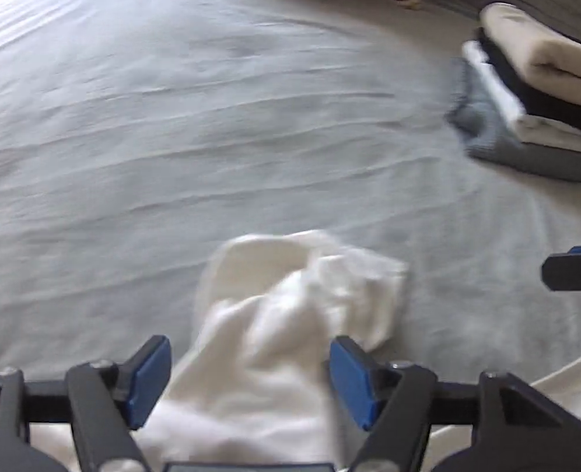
Taking depth into account, the grey bed sheet at pixel [79, 156] and the white garment at pixel [301, 297] are 22.7 centimetres apart.
The range from the camera to the grey bed sheet at pixel [79, 156] is 32.9 centimetres.
The surface at [296, 225] lies at roughly 30.4 centimetres from the camera.
The camera is separated from the white garment at pixel [301, 297] by 23.7 centimetres.
Along the camera's viewing axis, the surface at [360, 142] is 39.3 centimetres out.
